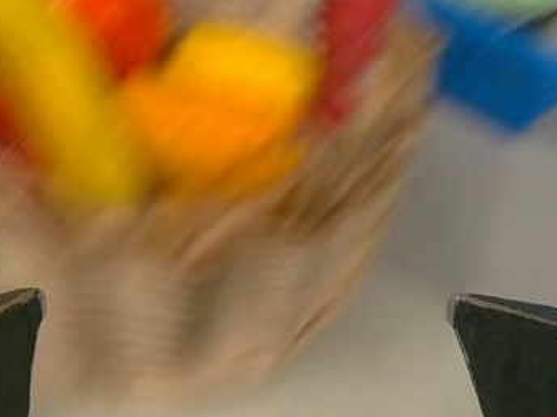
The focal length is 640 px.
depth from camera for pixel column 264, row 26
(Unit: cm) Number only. 28.7
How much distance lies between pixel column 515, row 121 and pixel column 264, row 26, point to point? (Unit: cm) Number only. 16.0
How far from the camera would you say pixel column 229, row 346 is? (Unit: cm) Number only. 19.7
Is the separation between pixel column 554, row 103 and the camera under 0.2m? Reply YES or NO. NO.
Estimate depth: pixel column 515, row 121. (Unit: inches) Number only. 14.4
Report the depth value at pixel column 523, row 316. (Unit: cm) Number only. 8.9
